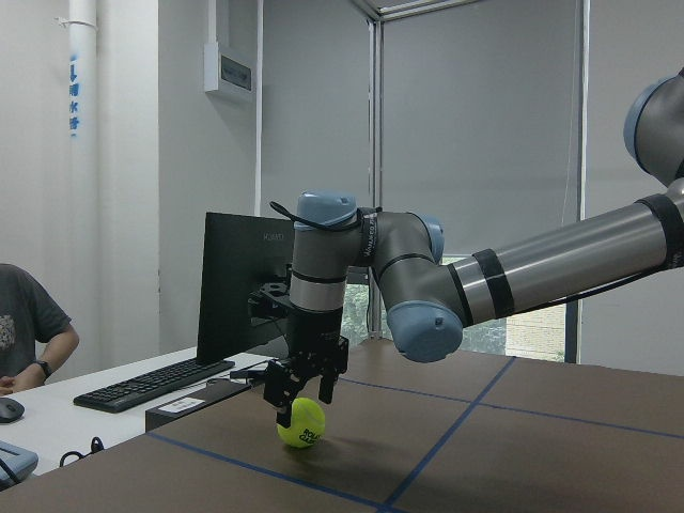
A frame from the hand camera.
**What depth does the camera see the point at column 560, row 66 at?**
about 2.29 m

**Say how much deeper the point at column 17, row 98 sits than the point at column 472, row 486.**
about 1.79 m

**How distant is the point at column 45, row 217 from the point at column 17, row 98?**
about 0.59 m

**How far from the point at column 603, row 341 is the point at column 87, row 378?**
about 2.06 m

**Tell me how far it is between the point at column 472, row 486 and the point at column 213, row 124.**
about 2.42 m

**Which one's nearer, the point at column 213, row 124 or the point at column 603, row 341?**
the point at column 603, row 341

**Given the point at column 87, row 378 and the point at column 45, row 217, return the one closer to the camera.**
the point at column 87, row 378

